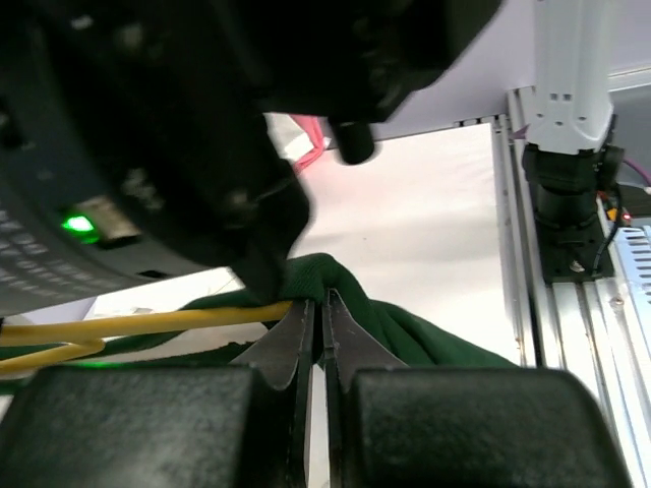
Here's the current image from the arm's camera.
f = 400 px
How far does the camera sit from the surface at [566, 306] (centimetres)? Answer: 43.1 centimetres
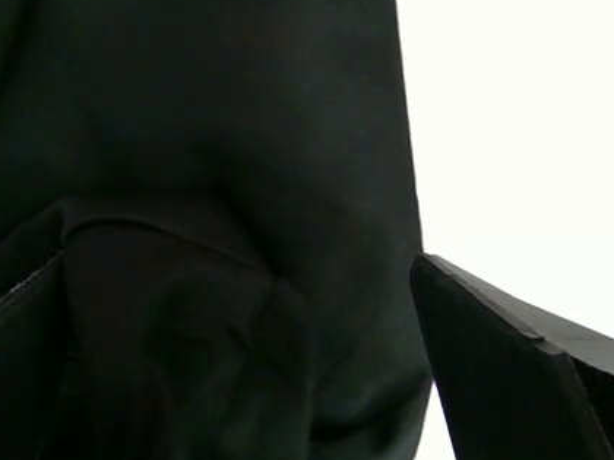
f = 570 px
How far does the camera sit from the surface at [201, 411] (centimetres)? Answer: 14.0 centimetres
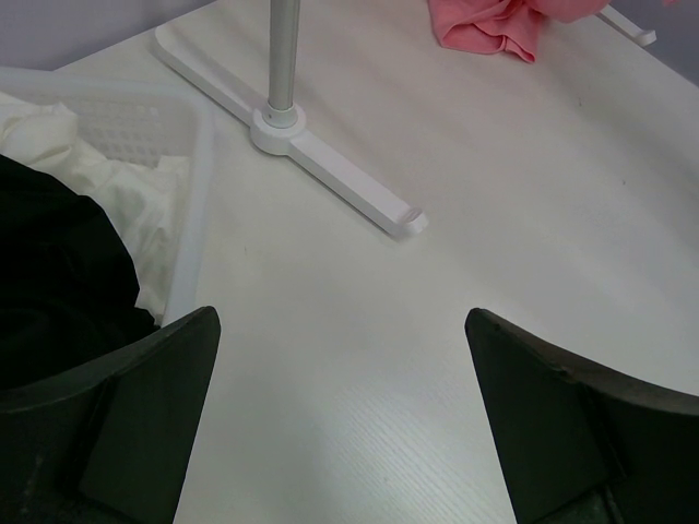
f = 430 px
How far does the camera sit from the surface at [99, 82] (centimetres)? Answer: 33.2 centimetres
